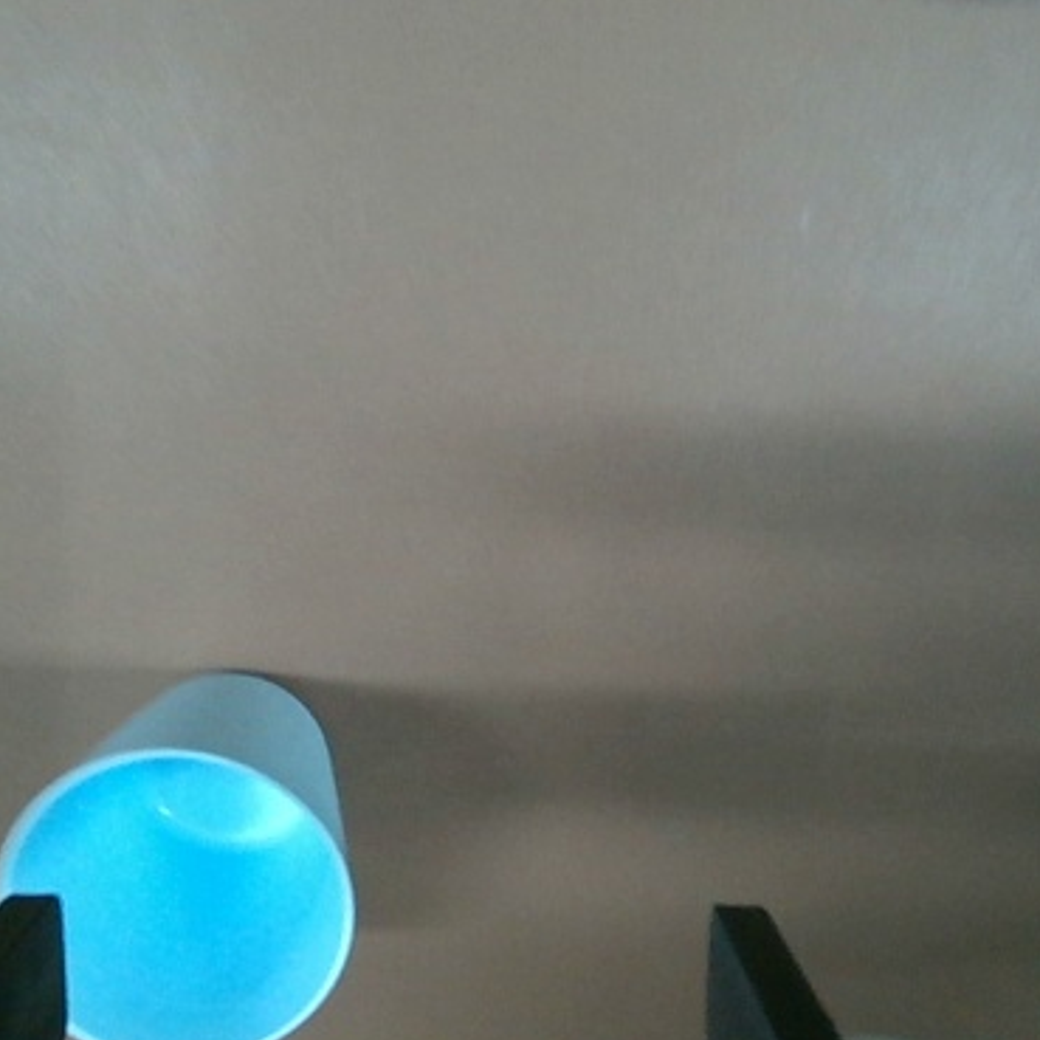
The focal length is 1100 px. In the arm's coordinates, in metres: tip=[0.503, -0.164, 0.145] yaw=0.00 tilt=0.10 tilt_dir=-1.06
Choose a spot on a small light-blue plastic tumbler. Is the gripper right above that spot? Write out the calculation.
Small light-blue plastic tumbler: pixel (187, 849)
Spot straight below the gripper: (394, 673)
Offset right in the picture ≈ -0.061 m
Offset up in the picture ≈ -0.049 m
Picture right, in the arm's axes = (cos(yaw), sin(yaw)) = (cos(0.00), sin(0.00)) = (1.000, 0.000)
Picture up, in the arm's axes = (-sin(yaw), cos(yaw)) = (0.000, 1.000)
Move = offset right × picture right + offset up × picture up = -0.061 × (1.000, 0.000) + (-0.049) × (0.000, 1.000) = (-0.061, -0.049) m
Target = tip + move = (0.503, -0.164) + (-0.061, -0.049) = (0.442, -0.213) m
Distance to move = √((-0.061)² + (-0.049)²) = 0.078 m
Lined up (within 0.02 m)? 0.078 ≥ 0.02, so no
